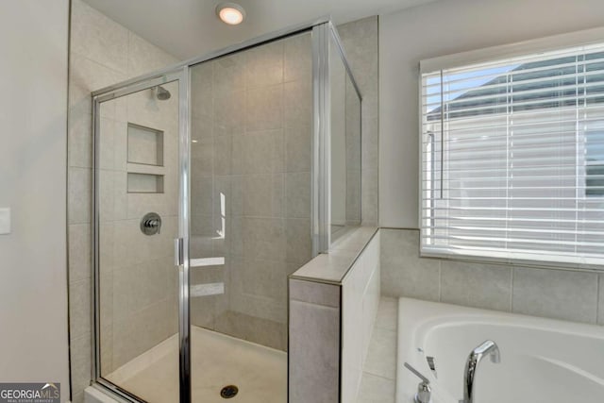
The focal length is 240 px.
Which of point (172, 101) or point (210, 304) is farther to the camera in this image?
point (210, 304)

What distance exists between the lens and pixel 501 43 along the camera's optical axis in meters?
1.25

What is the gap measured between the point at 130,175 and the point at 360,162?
141 cm

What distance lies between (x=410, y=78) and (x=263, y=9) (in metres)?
0.95

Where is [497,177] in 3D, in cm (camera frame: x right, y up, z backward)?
(98, 12, -121)

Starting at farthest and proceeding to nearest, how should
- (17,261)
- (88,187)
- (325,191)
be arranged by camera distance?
(88,187), (17,261), (325,191)

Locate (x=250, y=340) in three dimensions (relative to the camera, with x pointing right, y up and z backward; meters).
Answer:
(-0.33, -0.90, -1.56)

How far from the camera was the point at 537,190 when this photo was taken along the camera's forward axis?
1.14 m

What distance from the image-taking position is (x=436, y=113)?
4.33 ft

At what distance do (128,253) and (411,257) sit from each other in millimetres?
1687

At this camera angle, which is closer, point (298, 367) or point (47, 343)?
point (298, 367)

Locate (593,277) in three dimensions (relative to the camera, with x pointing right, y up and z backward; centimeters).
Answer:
(132, -35, -109)

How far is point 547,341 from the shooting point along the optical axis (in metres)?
1.05

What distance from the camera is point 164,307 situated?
146 centimetres

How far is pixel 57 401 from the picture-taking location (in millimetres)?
1213

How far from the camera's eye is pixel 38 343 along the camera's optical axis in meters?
1.15

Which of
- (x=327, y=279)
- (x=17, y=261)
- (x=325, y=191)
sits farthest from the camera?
(x=17, y=261)

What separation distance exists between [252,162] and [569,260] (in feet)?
5.53

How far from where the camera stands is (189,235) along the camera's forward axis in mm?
1271

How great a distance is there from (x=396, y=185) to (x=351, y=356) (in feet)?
3.44

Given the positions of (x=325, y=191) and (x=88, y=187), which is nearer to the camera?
(x=325, y=191)

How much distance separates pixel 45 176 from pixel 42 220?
213 millimetres

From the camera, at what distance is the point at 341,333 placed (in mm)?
545
